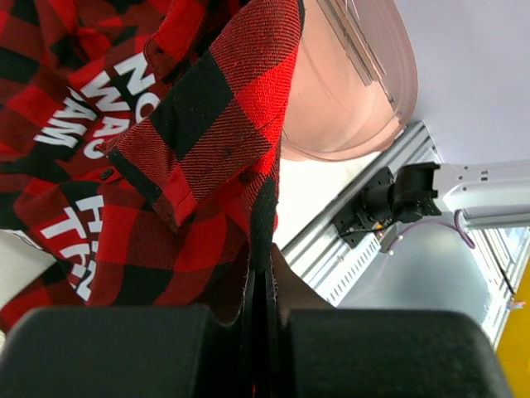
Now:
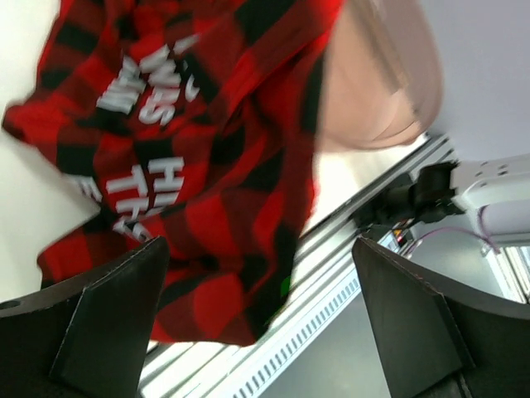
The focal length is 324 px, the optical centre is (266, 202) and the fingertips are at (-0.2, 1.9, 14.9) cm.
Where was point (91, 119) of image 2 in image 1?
[20, 162]
